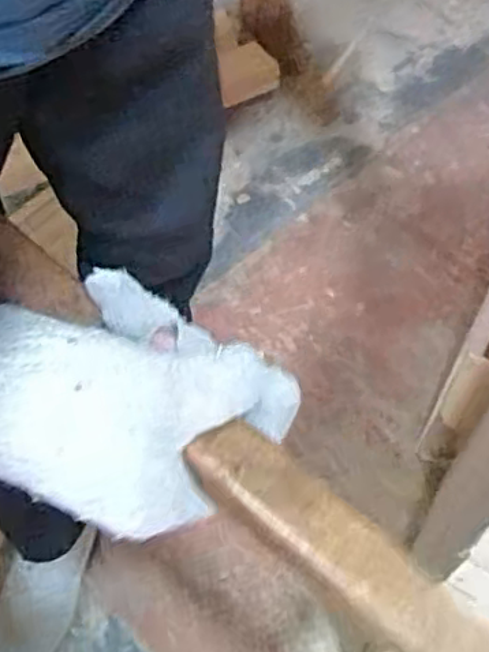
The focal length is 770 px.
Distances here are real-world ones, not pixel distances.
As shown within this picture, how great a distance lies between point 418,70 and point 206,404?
1.46 m

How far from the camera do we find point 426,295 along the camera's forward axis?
1.31 meters

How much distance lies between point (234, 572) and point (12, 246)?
33.36 inches

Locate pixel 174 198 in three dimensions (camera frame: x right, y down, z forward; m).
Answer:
(-0.067, -0.125, 0.751)

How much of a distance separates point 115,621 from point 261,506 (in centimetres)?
85.4

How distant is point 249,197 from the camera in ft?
4.67

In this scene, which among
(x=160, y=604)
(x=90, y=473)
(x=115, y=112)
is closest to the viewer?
(x=90, y=473)

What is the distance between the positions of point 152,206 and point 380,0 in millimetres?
1198

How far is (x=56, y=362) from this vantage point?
0.29 metres

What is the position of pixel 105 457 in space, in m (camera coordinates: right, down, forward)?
(-0.049, 0.046, 0.293)

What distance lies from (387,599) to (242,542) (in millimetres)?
841

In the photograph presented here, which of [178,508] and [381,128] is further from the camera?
[381,128]

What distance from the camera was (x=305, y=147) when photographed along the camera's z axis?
1.50 metres

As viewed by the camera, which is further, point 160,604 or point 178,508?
point 160,604

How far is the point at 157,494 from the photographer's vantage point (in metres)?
0.31

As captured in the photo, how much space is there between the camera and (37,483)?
29.8 centimetres

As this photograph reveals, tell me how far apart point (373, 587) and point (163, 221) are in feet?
1.68

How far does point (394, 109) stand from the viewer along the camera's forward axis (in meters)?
1.54

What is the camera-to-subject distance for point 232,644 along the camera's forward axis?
1062 mm

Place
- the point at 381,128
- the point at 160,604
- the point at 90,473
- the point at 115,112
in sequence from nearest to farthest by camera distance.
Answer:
the point at 90,473, the point at 115,112, the point at 160,604, the point at 381,128

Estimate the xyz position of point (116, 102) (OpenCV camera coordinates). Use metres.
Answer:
(-0.120, -0.212, 0.725)

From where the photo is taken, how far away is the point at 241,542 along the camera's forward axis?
1.12m

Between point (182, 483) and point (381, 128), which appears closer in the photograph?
point (182, 483)
